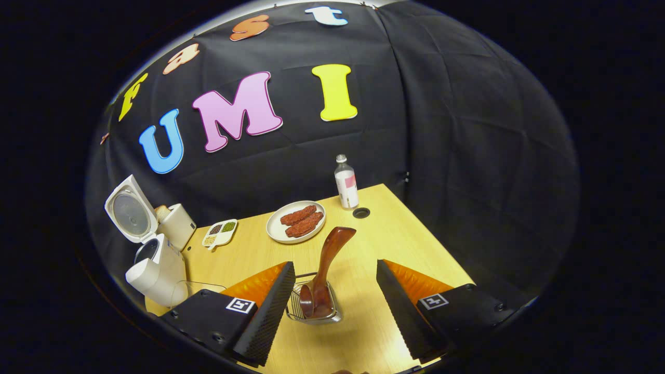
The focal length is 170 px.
**Question:** Report the depth value at the plate @ <295, 227>.
**Answer:** 0.475 meters

**Question:** What's the length of the vector from the surface at <216, 207> to the plate @ <295, 227>?
**Answer:** 0.467 meters

**Question:** What distance is the surface at <395, 254> from the camera at?
**Answer:** 0.320 meters

**Question:** Tell which is farther away: the chopstick holder @ <311, 306> or the surface at <368, 172>.
**Answer:** The surface at <368, 172>

**Question:** Can you tell me which is farther away, the surface at <334, 111> or the surface at <394, 208>?
**Answer:** The surface at <334, 111>

**Question:** Say how much deeper the surface at <216, 207> sits than the surface at <278, 70>.
**Answer:** 0.179 meters

